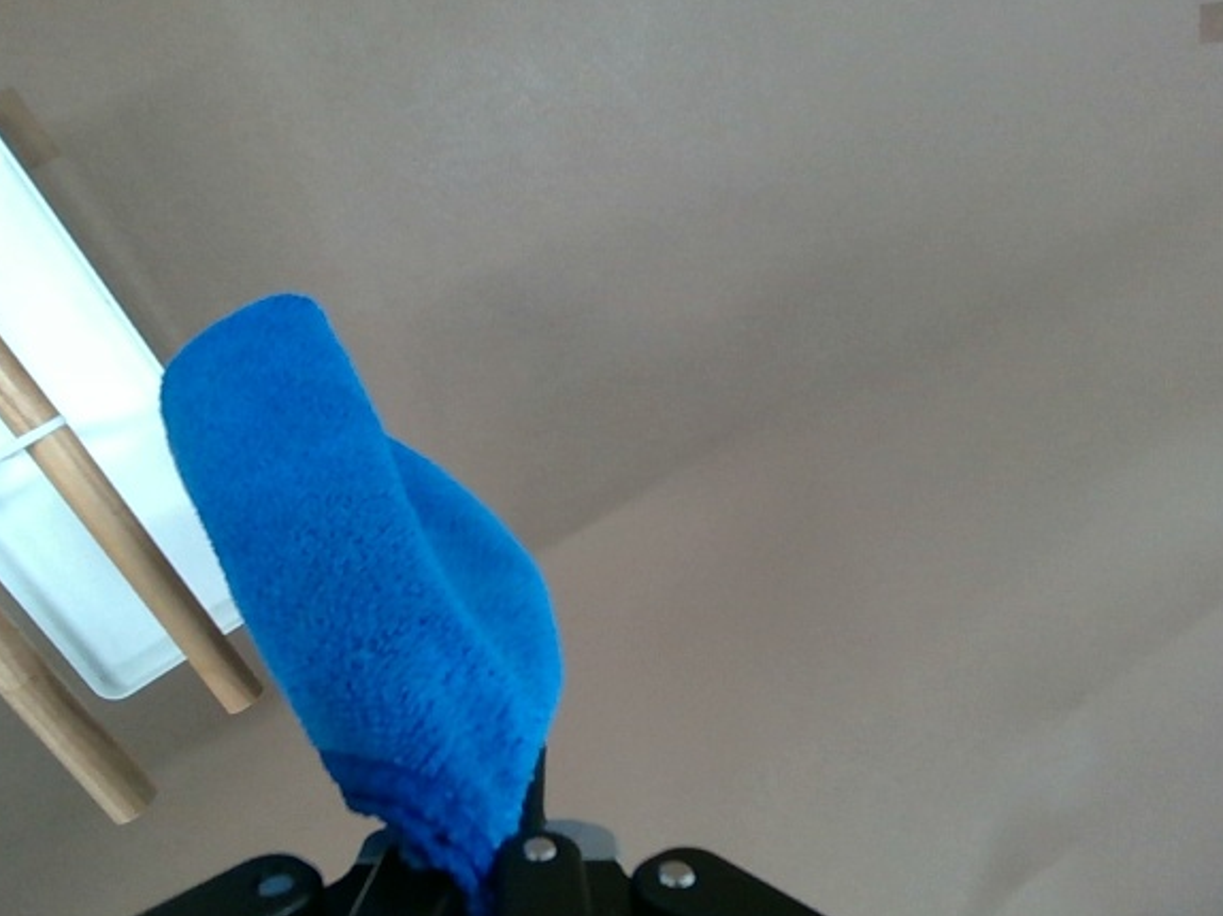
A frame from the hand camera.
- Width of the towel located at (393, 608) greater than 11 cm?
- no
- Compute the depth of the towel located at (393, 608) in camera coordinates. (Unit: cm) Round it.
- about 13 cm
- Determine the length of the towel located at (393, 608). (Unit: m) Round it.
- about 0.10 m
